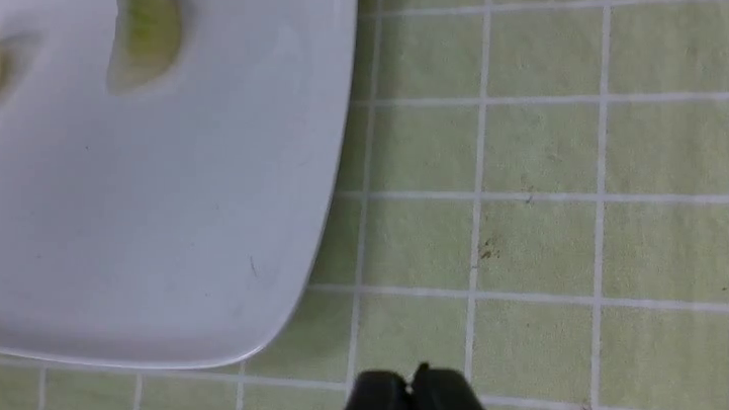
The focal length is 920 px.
### Give me the range from the camera to the point at (443, 126). Report lengths in centimeters.
37.6

### Give me the range from the camera to the point at (701, 390). Report lengths in centimeters.
32.6

### Give me the range from the camera to the point at (585, 34). Report lengths in centimeters.
36.4

### Give me the range from the camera to the point at (564, 134). Report lengths in centimeters.
35.9

### Give me the range from the camera to the point at (504, 356). Report lengths in centimeters.
35.0

